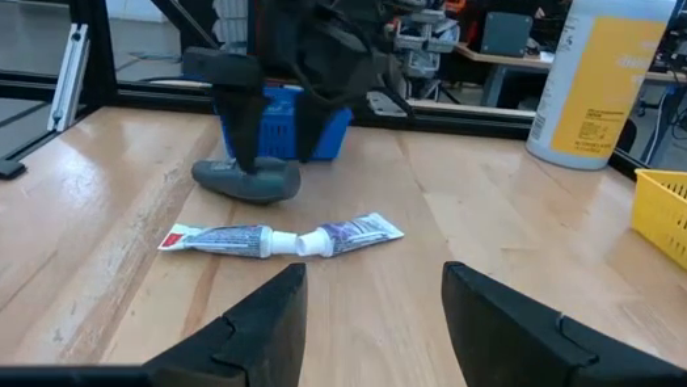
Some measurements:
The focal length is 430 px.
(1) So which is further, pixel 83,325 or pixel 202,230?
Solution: pixel 202,230
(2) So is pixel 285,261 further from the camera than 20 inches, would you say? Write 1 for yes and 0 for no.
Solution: 0
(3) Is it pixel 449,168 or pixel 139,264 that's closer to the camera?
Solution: pixel 139,264
